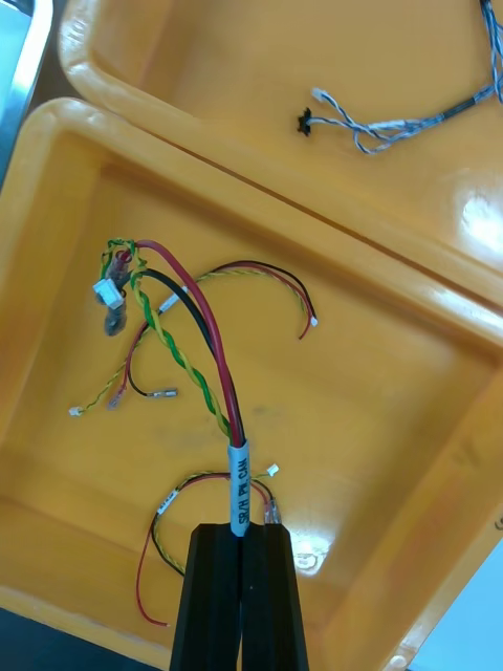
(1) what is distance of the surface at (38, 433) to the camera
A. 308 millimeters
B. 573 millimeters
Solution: A. 308 millimeters
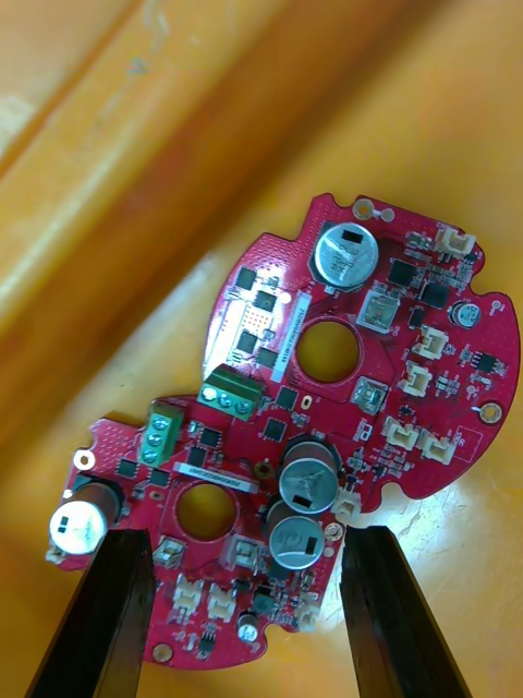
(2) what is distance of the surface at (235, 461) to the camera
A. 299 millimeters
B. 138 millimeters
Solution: B. 138 millimeters
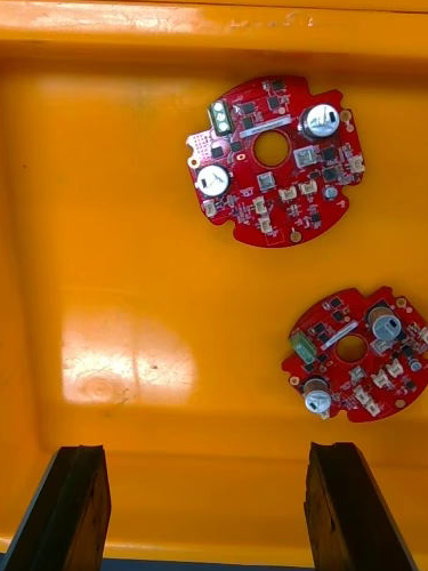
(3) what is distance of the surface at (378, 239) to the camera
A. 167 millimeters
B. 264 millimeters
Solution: B. 264 millimeters
